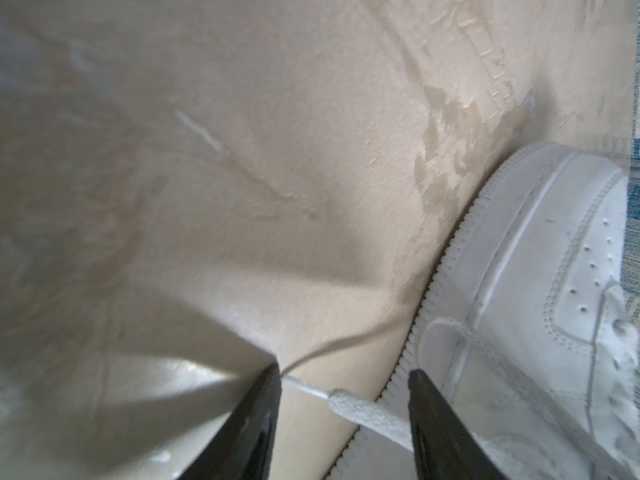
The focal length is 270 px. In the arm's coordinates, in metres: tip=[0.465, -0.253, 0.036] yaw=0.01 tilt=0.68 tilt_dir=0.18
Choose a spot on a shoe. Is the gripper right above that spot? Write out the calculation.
Shoe: pixel (522, 341)
Where the gripper would land: (313, 356)
Offset right in the image: about 0.072 m
Offset up in the image: about 0.001 m
Image right, in the arm's axes = (cos(yaw), sin(yaw)) = (cos(0.01), sin(0.01)) = (1.000, 0.010)
Image up, in the arm's axes = (-sin(yaw), cos(yaw)) = (-0.010, 1.000)
Move = offset right * image right + offset up * image up = 0.072 * (1.000, 0.010) + 0.001 * (-0.010, 1.000) = (0.072, 0.002) m
Goal = tip + move = (0.465, -0.253) + (0.072, 0.002) = (0.537, -0.251) m
Length of the move = sqrt(0.072^2 + 0.002^2) = 0.072 m
Lined up (within 0.02 m)? 0.072 >= 0.02, so no
